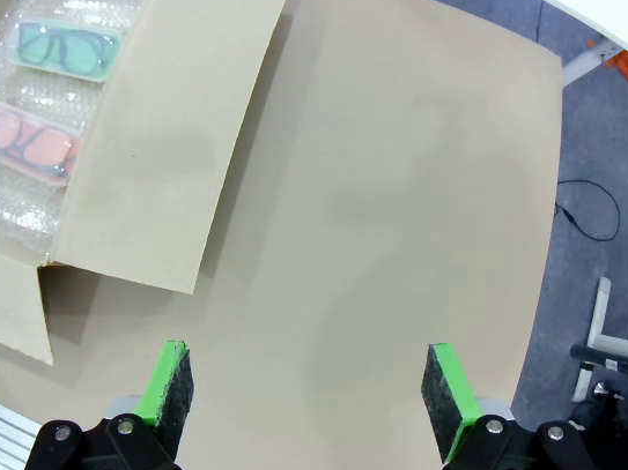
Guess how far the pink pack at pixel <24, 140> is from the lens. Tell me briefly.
39 centimetres from the camera.
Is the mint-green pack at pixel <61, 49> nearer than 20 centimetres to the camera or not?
no
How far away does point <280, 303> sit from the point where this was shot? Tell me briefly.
Depth: 41 centimetres.
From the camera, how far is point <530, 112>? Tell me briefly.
Maybe 45 centimetres.
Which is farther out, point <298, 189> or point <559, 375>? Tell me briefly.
Farther: point <559, 375>
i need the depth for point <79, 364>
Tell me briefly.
The camera is 38 centimetres from point <79, 364>.
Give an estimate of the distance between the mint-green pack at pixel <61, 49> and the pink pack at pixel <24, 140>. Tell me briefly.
Close to 11 centimetres.
